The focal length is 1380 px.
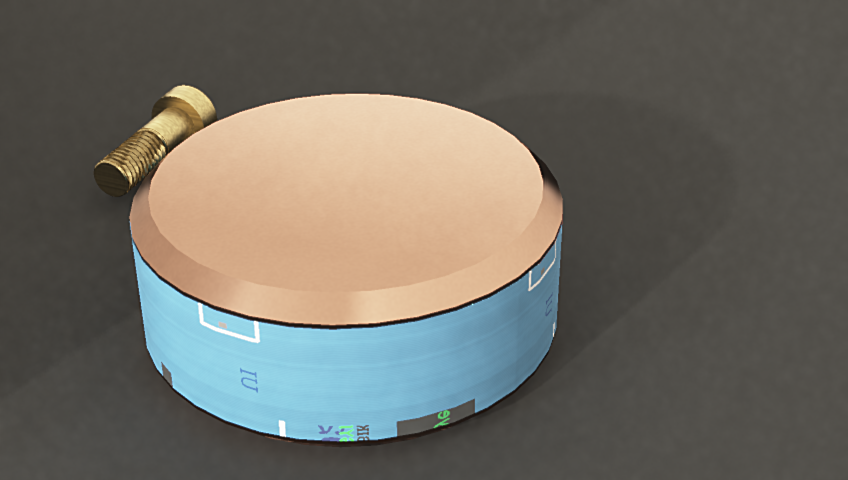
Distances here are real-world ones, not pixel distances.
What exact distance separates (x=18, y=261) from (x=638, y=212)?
0.14 metres

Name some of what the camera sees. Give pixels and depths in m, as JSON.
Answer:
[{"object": "bolt", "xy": [155, 139], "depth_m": 0.336}]

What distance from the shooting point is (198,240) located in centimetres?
25.2

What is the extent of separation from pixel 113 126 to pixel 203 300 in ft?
0.45

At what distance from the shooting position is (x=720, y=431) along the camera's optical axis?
26.0cm

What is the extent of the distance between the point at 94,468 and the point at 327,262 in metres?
0.06

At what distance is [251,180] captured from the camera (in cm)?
27.1

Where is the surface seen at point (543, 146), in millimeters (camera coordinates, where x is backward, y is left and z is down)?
(-355, -31, -24)

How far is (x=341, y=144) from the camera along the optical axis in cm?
28.3

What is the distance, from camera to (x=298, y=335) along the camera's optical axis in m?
0.24

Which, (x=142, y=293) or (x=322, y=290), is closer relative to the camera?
(x=322, y=290)

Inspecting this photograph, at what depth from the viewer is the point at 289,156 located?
279 millimetres

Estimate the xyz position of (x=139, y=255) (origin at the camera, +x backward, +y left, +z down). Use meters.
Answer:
(-0.257, 0.053, 0.003)

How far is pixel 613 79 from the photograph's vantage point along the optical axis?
389 millimetres

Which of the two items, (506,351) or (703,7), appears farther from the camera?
(703,7)

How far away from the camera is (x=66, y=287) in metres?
0.30

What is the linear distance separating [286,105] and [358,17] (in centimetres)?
13.4

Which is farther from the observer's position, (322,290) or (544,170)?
(544,170)
